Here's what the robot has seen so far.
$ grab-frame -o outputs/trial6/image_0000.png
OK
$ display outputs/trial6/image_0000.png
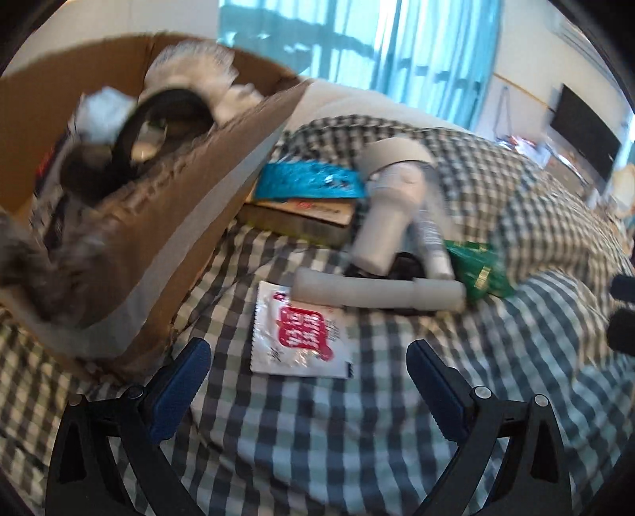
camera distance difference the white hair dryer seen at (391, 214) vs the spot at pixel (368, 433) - 61 mm
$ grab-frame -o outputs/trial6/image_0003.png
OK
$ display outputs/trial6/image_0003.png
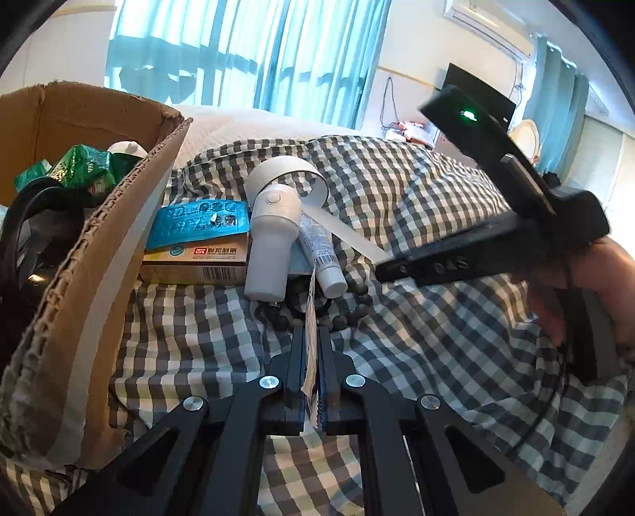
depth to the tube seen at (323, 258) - 204 mm
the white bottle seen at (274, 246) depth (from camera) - 196 mm
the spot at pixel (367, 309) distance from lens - 220 mm
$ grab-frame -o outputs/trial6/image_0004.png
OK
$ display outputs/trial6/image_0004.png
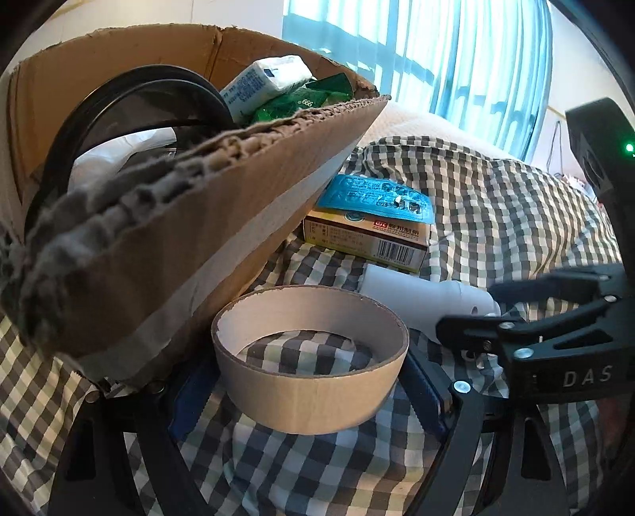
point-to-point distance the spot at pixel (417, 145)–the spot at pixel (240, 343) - 303 mm
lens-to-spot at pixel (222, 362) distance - 79 mm
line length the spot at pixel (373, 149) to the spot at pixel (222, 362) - 304 mm
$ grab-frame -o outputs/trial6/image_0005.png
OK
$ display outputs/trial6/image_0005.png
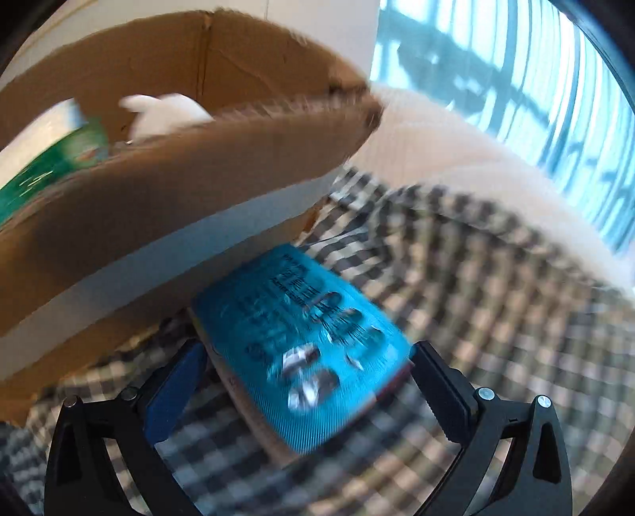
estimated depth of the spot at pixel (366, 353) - 99 mm
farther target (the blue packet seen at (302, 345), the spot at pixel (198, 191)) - the blue packet seen at (302, 345)
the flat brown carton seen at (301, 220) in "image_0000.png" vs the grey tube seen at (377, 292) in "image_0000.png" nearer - the grey tube
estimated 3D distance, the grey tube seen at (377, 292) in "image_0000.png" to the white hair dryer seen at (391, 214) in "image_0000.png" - 60 mm
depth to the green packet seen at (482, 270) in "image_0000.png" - 168 mm
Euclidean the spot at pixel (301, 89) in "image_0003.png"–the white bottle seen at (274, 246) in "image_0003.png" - 1933 mm
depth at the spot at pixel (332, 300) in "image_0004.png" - 142 mm
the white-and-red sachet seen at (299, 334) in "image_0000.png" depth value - 153 mm
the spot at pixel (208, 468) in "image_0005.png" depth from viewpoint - 82 mm
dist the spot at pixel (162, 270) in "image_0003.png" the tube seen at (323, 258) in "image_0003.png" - 147 mm
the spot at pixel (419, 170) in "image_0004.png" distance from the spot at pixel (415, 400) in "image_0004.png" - 269 mm
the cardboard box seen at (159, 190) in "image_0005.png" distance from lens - 52 mm
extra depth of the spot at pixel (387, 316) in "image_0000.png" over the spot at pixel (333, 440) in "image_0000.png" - 57 mm
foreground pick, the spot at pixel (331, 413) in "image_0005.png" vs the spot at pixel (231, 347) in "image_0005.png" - the spot at pixel (331, 413) in "image_0005.png"
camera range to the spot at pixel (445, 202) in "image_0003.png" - 267 mm
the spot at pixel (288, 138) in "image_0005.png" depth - 71 mm
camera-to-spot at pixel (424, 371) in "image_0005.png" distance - 87 mm
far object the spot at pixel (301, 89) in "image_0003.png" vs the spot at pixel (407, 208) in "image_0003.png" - the spot at pixel (301, 89) in "image_0003.png"
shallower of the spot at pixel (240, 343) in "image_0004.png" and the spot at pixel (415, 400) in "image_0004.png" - the spot at pixel (415, 400) in "image_0004.png"
